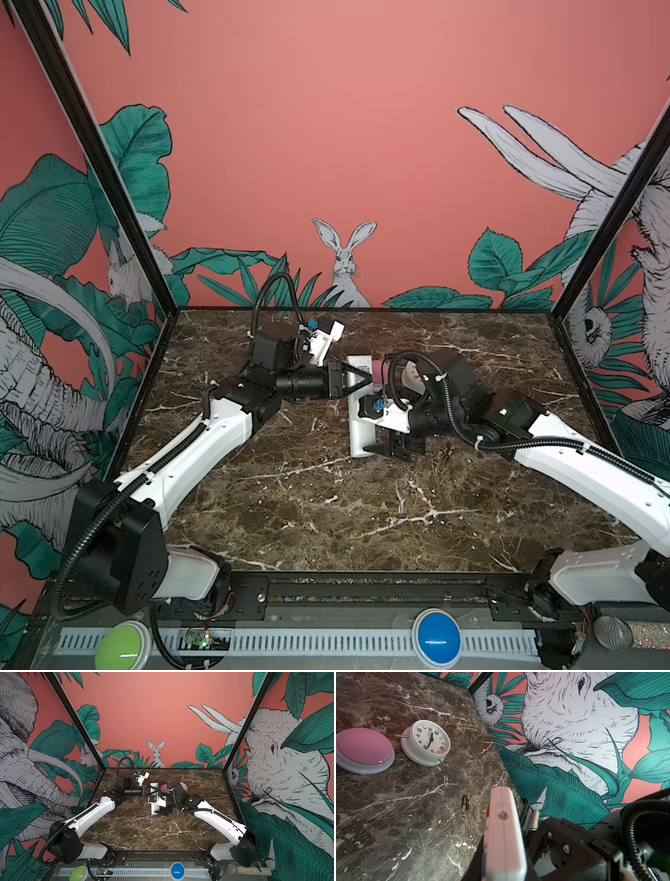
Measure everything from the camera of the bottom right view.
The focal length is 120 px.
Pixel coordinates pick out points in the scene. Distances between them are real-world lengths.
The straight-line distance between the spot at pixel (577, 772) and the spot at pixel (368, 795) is seventy-seven centimetres.
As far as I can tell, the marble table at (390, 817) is twenty-four centimetres from the camera.
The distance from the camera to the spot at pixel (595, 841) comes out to twelve centimetres.
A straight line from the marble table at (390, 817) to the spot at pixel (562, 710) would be seventy-one centimetres long.
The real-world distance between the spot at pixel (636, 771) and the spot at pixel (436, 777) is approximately eighty-one centimetres.
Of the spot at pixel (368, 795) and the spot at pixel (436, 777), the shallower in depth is the spot at pixel (368, 795).
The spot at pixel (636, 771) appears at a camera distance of fifty-two centimetres.
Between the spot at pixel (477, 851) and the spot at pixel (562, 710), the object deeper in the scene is the spot at pixel (562, 710).
